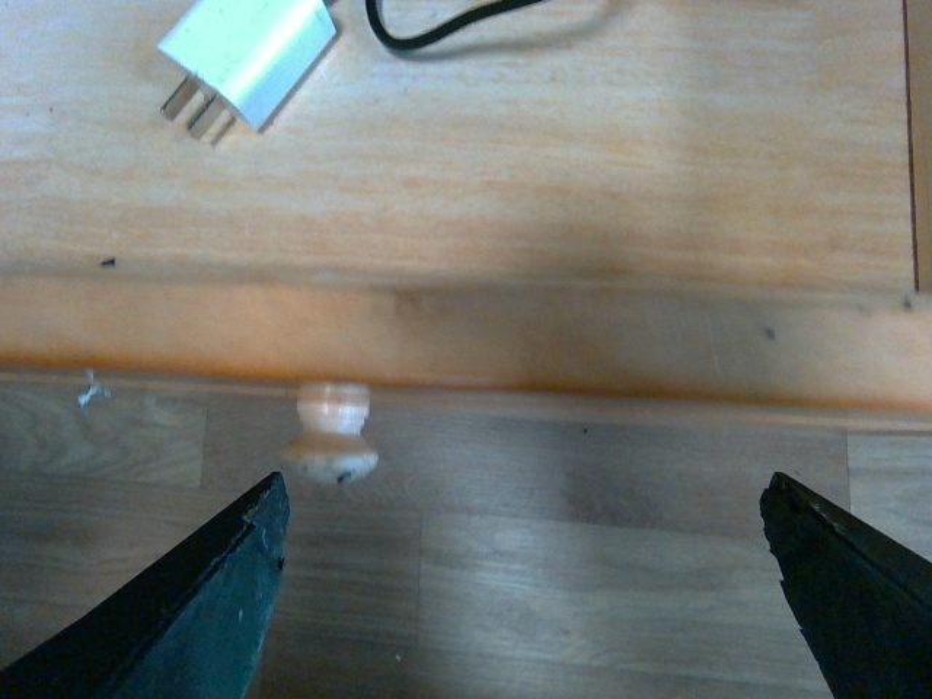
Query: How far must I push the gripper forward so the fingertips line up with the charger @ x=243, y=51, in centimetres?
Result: About 13.2 centimetres.
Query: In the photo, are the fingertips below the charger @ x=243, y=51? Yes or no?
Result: Yes.
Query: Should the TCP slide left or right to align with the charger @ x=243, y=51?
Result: Left.
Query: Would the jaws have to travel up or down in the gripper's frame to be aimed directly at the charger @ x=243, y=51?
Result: Up.
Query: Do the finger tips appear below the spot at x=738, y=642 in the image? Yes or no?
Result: No.
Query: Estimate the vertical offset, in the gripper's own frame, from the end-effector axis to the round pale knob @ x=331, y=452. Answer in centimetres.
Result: Down 2.1 centimetres.
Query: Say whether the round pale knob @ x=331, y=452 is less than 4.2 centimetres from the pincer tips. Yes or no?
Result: No.
